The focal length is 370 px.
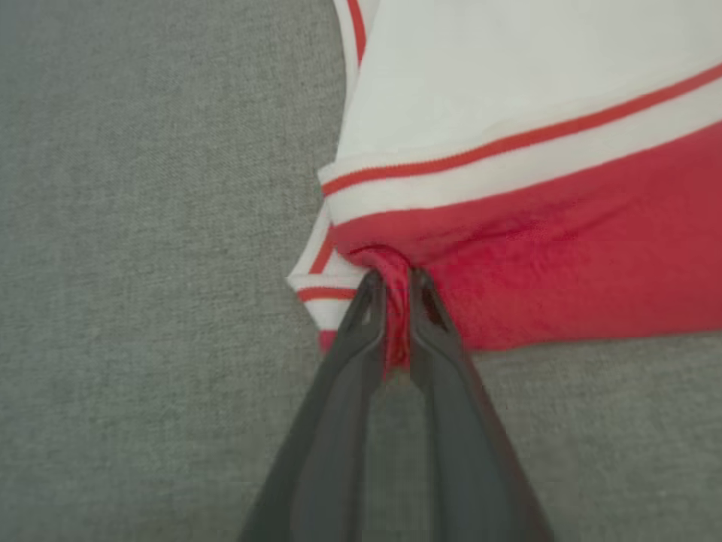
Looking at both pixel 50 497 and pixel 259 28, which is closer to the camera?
pixel 50 497

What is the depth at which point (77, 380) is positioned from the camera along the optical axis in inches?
4.37

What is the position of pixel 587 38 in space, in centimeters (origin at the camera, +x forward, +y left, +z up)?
(10.5, -7.1, 7.3)

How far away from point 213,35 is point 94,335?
0.11m

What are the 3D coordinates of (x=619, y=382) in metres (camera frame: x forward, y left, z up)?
(0.083, -0.062, -0.027)

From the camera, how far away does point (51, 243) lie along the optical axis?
0.13m

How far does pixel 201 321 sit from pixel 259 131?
62mm

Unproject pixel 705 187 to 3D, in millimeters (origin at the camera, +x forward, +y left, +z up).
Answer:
(87, -91, 22)

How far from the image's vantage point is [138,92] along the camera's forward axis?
0.14 m

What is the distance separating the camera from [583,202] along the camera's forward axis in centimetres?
9.2

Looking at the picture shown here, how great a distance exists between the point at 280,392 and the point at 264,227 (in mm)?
47

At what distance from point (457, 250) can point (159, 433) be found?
0.311ft

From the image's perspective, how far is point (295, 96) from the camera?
0.391 ft

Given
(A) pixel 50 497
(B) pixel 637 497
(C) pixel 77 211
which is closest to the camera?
(B) pixel 637 497

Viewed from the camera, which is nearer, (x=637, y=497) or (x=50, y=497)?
(x=637, y=497)

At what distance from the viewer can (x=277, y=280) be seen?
4.13 inches

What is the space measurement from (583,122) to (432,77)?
0.05m

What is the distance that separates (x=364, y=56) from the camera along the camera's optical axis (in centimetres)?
11.7

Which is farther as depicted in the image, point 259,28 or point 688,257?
point 259,28

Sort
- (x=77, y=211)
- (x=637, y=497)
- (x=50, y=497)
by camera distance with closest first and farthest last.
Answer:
(x=637, y=497), (x=50, y=497), (x=77, y=211)

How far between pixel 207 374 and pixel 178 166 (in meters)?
0.07

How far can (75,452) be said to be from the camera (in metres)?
0.11

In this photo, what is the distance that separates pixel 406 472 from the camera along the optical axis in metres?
0.09
